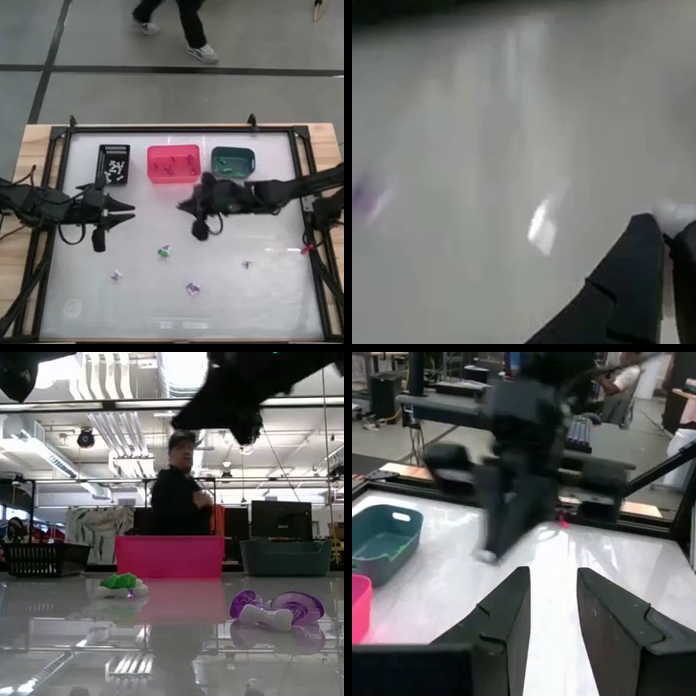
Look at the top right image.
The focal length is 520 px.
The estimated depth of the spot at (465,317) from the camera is 12.2 inches.
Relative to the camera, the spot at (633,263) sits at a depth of 3.2 inches.
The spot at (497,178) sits 14.6 inches from the camera.
